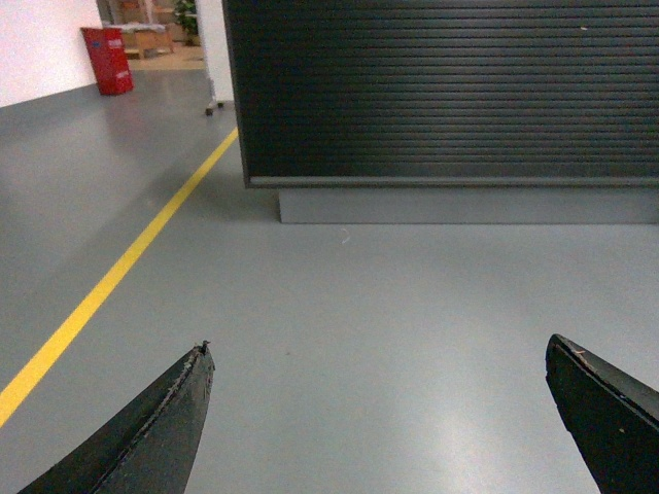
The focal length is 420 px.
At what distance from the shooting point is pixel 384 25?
109.2 cm

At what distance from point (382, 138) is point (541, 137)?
471 millimetres

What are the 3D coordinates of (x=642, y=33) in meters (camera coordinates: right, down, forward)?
(0.790, -0.583, 1.078)

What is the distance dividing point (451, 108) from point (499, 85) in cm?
14.5

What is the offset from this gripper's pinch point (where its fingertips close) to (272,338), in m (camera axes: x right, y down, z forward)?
(-0.163, 0.166, 0.846)

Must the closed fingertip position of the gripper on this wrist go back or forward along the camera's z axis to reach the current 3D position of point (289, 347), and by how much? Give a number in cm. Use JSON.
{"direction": "forward", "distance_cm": 82.2}

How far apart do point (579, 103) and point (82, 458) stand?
1.412 metres

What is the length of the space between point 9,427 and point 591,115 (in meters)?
1.582

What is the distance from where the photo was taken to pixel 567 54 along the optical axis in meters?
1.114

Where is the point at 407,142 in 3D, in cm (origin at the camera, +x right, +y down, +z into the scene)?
(20.1, -33.8, 123.1)

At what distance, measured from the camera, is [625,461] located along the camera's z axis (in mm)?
75

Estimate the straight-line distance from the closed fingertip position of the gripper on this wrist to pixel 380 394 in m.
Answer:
0.749

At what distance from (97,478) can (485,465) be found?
2.447ft

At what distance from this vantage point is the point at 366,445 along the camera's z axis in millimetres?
717

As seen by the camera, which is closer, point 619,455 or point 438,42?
point 619,455

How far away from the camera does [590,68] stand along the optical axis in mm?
1133

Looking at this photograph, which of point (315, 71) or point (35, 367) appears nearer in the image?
point (35, 367)

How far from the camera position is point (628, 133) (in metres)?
1.213

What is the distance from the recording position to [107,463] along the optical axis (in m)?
0.065

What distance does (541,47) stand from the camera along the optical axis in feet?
3.641

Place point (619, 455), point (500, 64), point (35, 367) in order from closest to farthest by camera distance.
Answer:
1. point (619, 455)
2. point (35, 367)
3. point (500, 64)

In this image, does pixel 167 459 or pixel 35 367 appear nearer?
pixel 167 459

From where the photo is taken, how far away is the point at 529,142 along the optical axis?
1231 mm

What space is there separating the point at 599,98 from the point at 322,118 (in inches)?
31.20

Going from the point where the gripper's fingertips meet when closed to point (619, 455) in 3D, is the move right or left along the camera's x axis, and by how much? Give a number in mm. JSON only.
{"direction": "right", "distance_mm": 44}

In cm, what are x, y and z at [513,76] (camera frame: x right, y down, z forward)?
(48.5, -50.3, 115.2)

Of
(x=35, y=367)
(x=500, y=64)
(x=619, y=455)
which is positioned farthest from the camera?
(x=500, y=64)
